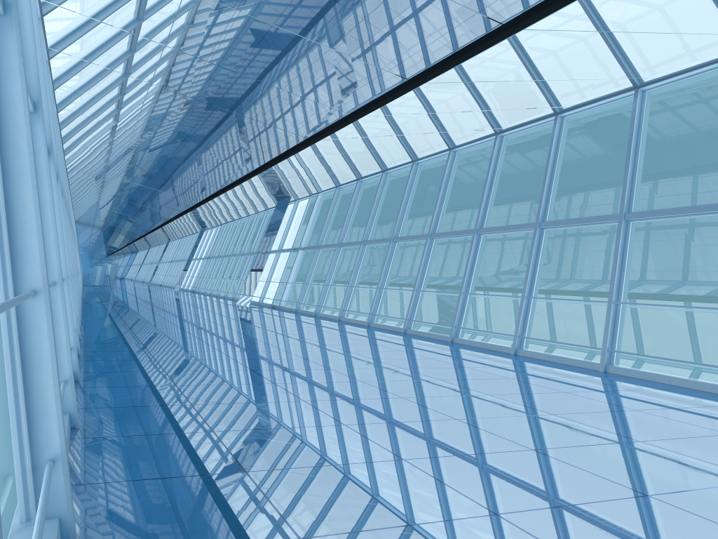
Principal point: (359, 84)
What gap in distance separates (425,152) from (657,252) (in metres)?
42.2

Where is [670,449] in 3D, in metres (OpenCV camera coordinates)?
(2.25, 2.64, 4.29)

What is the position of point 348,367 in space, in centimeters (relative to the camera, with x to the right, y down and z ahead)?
(-14, 367, 769)

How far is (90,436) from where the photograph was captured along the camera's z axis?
12.9 ft

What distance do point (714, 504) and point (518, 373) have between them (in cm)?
500

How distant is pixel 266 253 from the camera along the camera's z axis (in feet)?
77.6

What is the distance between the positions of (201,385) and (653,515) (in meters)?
4.33

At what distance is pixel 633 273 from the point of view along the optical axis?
156 feet

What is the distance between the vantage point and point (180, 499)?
290 centimetres

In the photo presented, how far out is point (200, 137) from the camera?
42.3ft

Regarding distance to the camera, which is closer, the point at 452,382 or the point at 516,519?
the point at 516,519

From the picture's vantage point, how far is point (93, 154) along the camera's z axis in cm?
1745

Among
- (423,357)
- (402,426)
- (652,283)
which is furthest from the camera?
(652,283)

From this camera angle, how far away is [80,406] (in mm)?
4778

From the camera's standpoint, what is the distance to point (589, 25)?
6.21 m

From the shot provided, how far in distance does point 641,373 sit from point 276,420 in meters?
5.64

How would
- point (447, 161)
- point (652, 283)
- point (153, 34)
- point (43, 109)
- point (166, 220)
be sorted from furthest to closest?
point (652, 283)
point (166, 220)
point (447, 161)
point (153, 34)
point (43, 109)

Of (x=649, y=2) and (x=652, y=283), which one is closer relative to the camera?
(x=649, y=2)

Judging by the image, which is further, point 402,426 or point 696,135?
point 696,135

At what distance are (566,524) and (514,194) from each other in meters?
44.1

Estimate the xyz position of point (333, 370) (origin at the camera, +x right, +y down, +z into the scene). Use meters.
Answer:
(-0.32, 3.54, 7.33)

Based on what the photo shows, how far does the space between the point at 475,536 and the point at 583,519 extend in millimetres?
637

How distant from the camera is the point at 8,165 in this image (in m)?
2.66
